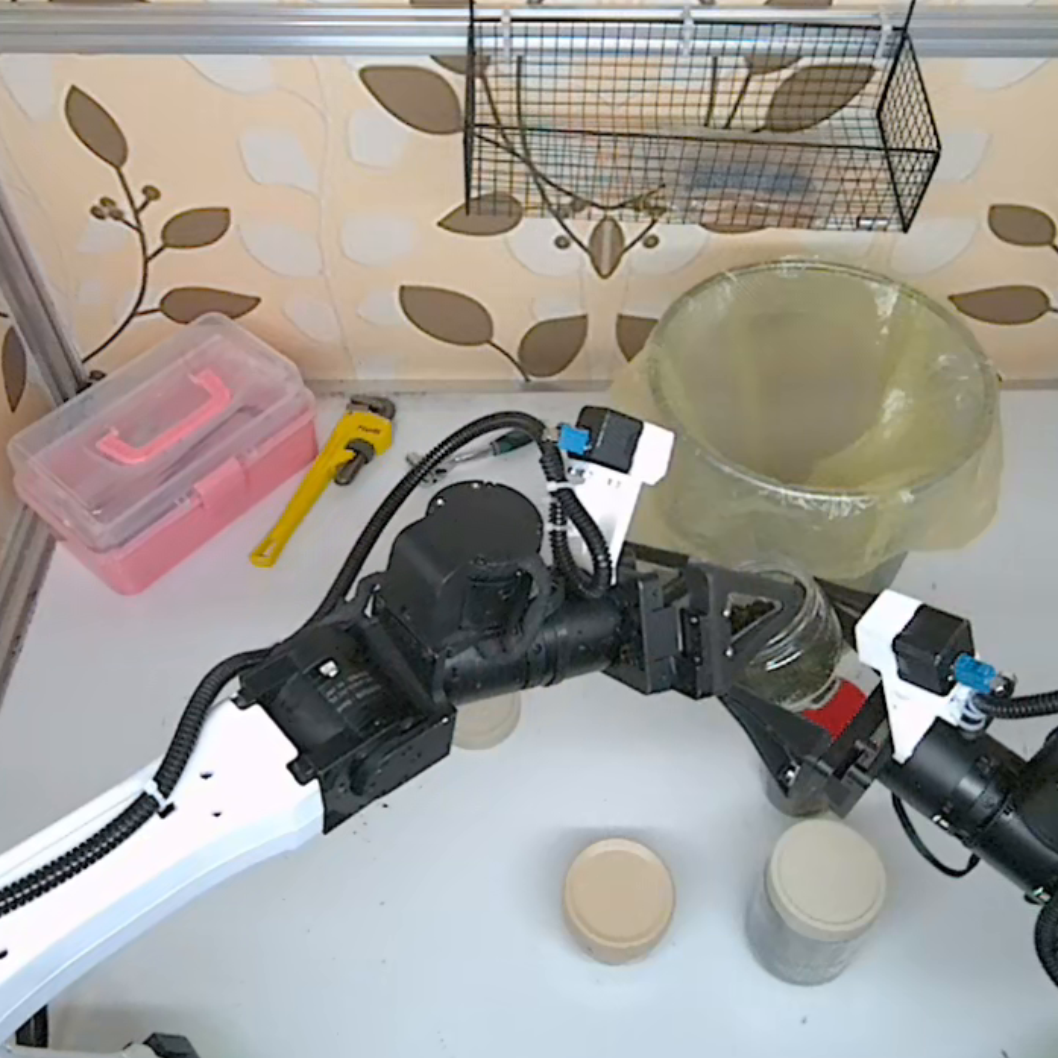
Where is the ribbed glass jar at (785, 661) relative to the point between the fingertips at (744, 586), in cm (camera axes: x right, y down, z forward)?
1.4, 3.7, -4.4
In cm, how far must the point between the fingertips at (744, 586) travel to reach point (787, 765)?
10.4
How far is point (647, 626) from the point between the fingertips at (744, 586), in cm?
10.9
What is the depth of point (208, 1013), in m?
0.863
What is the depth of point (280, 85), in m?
0.990
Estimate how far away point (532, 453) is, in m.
1.181
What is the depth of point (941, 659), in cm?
52.0
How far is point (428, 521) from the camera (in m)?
0.512
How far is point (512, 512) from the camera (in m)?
0.526
